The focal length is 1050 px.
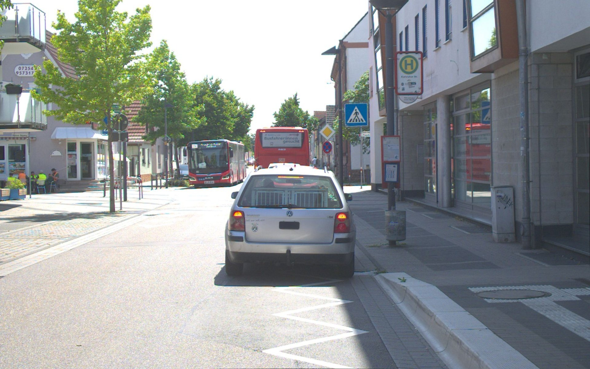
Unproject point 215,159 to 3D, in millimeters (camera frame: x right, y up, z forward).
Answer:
(-4779, 1327, 64592)

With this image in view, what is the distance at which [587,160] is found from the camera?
16968mm

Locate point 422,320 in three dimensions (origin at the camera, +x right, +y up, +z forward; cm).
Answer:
(126, -136, 1027)

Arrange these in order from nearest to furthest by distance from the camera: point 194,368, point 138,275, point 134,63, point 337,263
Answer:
1. point 194,368
2. point 337,263
3. point 138,275
4. point 134,63

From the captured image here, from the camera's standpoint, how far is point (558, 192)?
17053 millimetres

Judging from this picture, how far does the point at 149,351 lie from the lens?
846 centimetres

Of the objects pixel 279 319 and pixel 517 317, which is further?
pixel 279 319

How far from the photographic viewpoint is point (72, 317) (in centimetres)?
1032

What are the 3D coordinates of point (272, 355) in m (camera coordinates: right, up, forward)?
(-0.16, -1.38, 8.37)

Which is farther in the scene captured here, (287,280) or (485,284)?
(287,280)

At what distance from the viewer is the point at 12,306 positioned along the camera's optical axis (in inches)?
441

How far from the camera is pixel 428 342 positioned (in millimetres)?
9134

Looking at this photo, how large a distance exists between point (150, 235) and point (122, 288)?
30.9ft

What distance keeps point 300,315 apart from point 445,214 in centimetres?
1669

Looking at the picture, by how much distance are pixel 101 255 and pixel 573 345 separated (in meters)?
11.0

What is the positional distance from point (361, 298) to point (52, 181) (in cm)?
4605

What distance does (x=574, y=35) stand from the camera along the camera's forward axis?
49.1 feet

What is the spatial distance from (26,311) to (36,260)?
6211 millimetres

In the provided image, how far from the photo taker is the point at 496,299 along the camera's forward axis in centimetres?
1030

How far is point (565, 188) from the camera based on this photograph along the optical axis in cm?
1705

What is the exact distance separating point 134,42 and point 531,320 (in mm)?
25498

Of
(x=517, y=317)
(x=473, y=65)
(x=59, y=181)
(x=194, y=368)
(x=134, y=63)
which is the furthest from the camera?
(x=59, y=181)

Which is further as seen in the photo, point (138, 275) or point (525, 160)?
point (525, 160)
